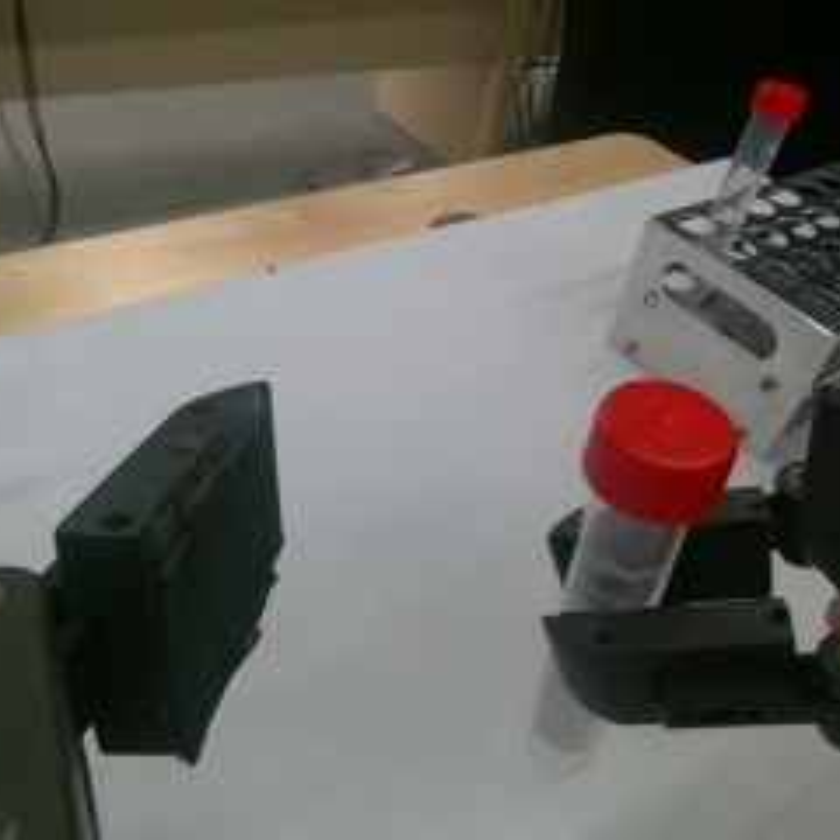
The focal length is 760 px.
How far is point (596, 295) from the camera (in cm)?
43.1
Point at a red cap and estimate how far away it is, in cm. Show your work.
Position in the image: (666, 442)
Edge pixels: (591, 429), (727, 474)
Size in pixels = √((727 - 591)² + (474 - 429)²) = 143 px
Actual size ≈ 2.0 cm
Distance = focal length · actual size / size in pixels = 760 · 2.0 / 143 = 10.6 cm
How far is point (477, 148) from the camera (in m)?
1.91
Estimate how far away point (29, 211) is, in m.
1.56
